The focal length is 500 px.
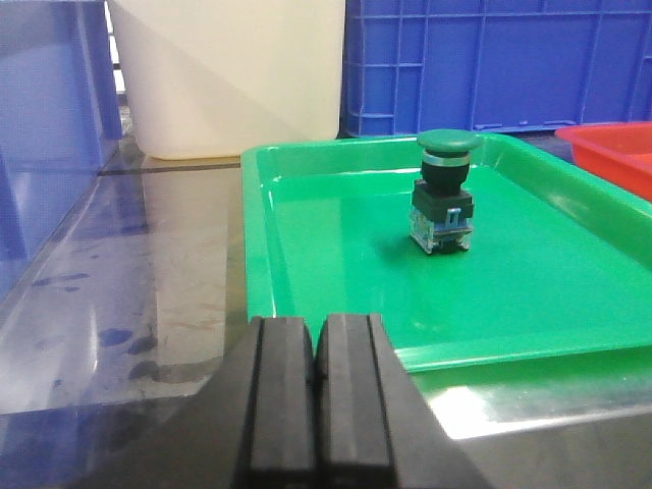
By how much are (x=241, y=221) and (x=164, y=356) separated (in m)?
0.16

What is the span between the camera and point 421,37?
0.54 m

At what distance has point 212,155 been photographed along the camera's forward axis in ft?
1.74

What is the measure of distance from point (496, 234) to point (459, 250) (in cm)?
4.1

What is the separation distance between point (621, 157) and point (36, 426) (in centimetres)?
44.4

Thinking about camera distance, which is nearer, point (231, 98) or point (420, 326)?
point (420, 326)

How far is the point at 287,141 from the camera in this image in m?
0.54

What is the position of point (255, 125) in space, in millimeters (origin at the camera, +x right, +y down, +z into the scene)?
(-60, -101, 524)

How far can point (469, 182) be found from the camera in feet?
1.49

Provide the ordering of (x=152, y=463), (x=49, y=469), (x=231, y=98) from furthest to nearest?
(x=231, y=98), (x=49, y=469), (x=152, y=463)

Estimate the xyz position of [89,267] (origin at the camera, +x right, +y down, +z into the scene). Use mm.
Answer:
(-144, 29, 328)

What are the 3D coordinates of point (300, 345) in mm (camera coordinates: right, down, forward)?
(-3, 24, 99)

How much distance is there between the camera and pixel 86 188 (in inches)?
17.82

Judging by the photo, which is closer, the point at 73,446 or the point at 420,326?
the point at 73,446

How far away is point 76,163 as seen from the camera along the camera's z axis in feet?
1.41

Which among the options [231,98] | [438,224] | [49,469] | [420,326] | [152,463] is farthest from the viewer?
[231,98]

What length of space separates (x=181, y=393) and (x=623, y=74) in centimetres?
61.7

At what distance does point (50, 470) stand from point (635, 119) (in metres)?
0.69

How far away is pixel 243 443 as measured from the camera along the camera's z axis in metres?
0.07

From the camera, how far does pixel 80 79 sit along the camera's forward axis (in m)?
0.45

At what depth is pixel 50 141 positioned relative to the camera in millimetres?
373

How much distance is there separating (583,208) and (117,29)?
1.414ft

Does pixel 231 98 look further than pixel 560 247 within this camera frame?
Yes
